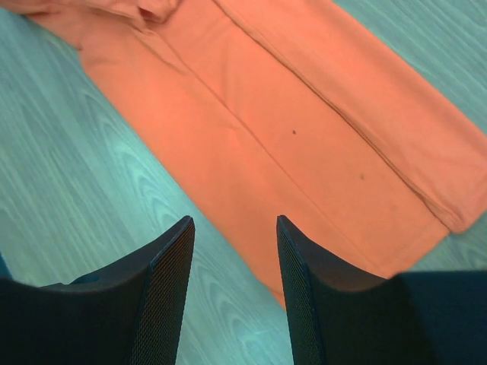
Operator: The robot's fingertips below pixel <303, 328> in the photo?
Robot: No.
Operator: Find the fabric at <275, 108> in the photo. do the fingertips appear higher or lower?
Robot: The fingertips are lower in the photo.
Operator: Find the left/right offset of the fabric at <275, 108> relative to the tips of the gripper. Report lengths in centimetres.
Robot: 3.7 centimetres right, roughly.
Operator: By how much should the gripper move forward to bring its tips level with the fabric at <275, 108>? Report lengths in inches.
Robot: Around 7.2 inches to go.
